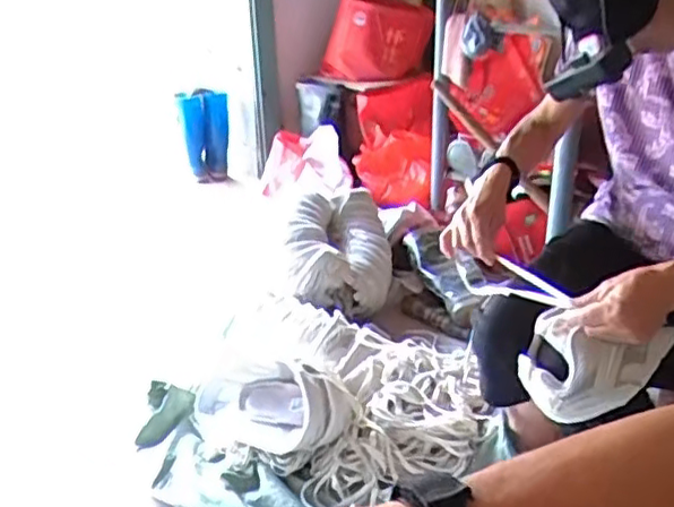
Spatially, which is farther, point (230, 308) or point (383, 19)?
point (383, 19)

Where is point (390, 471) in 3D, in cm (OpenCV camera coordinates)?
(7.9, 31.9, 105.3)

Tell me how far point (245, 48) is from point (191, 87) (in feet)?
0.853

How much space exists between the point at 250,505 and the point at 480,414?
365 millimetres

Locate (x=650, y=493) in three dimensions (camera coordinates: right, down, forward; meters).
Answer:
(0.130, 0.100, 0.299)

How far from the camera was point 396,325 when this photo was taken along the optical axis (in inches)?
54.01

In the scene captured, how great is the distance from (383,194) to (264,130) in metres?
0.560

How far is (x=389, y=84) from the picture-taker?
1.672 meters

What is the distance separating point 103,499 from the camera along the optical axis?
1188 mm

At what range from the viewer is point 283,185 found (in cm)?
184.2

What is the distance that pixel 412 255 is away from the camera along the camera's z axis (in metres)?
1.448

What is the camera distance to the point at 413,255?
1.446 m

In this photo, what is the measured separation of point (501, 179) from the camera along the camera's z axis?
881mm

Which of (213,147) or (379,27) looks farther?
(213,147)

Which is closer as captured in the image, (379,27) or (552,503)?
(552,503)

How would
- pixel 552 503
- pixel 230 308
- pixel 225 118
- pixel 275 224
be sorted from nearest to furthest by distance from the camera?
1. pixel 552 503
2. pixel 230 308
3. pixel 275 224
4. pixel 225 118

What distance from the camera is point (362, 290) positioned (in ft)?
4.397

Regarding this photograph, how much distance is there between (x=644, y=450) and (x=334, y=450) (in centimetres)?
84.6

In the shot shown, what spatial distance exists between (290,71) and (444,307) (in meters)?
0.987

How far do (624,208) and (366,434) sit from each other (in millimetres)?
509

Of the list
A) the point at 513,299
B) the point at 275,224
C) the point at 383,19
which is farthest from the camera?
the point at 383,19

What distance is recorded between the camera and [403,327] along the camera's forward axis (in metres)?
1.367

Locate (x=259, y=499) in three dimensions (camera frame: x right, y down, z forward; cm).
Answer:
(-11.5, 36.6, 107.1)
